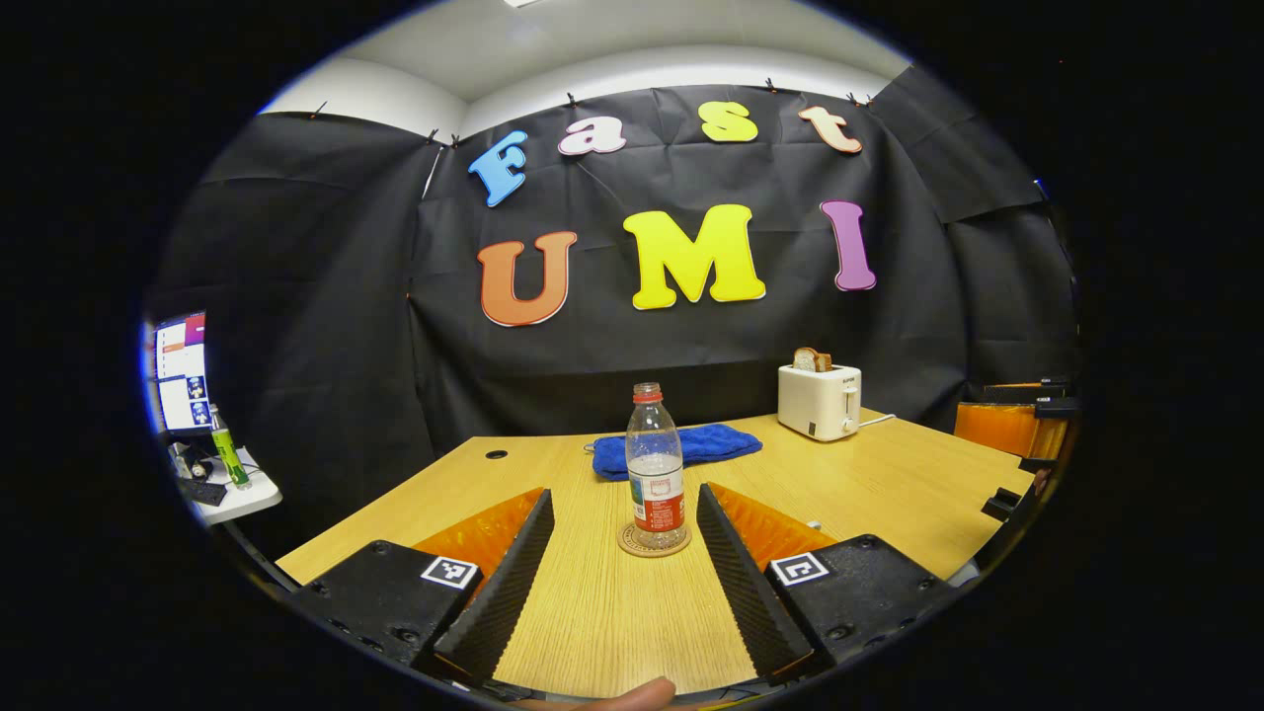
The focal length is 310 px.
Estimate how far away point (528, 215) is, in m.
0.777
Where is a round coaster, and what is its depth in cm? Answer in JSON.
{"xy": [629, 544], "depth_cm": 30.8}
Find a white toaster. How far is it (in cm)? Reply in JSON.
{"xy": [818, 396], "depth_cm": 52.3}
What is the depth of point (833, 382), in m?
0.497
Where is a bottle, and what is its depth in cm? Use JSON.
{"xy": [652, 442], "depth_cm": 29.0}
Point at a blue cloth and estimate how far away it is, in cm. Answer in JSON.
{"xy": [713, 442], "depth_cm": 56.1}
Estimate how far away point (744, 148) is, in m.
0.674
